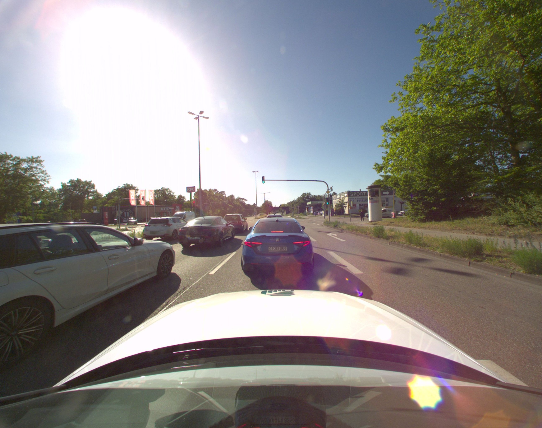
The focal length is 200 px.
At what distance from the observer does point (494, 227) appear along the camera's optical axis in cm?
986

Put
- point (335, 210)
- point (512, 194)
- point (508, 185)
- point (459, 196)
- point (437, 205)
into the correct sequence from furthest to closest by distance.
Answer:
point (335, 210) → point (437, 205) → point (459, 196) → point (508, 185) → point (512, 194)

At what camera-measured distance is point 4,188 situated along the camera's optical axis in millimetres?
21673

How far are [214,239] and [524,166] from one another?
1605 centimetres

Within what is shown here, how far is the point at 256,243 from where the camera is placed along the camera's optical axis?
4.75m

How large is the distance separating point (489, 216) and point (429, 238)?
487cm

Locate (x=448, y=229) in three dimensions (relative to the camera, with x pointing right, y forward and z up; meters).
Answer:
(9.92, 11.56, -0.96)

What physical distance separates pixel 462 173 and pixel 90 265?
710 inches

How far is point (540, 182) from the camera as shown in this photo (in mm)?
8749

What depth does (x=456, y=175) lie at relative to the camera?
495 inches

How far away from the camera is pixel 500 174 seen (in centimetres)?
1029

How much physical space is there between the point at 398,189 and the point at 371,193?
6482mm

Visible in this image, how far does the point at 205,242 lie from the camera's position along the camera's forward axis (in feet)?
28.9

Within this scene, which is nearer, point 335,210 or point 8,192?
point 8,192

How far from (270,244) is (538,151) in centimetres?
1443

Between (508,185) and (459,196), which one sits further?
(459,196)

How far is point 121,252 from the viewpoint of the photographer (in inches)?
141

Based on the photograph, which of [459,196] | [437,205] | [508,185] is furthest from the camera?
[437,205]

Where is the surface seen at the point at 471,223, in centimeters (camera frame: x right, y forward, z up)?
(1100, 1136, -58)

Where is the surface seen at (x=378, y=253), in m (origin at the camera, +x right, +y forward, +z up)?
(3.91, 7.63, -1.51)

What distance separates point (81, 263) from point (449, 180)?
1731cm

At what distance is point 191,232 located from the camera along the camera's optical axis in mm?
8751

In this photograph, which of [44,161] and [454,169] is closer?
[454,169]
